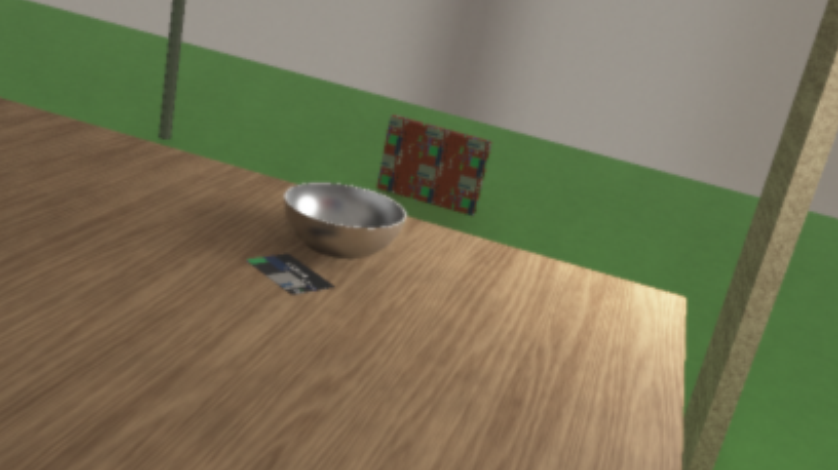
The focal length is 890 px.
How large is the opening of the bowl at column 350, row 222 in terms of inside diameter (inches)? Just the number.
5.3
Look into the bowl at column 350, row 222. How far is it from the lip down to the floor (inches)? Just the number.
1.7
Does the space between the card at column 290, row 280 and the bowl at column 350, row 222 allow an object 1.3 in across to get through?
Nope.
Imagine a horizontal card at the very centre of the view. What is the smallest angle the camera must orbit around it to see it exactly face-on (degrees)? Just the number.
70
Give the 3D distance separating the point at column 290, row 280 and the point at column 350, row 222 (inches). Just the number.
7.0
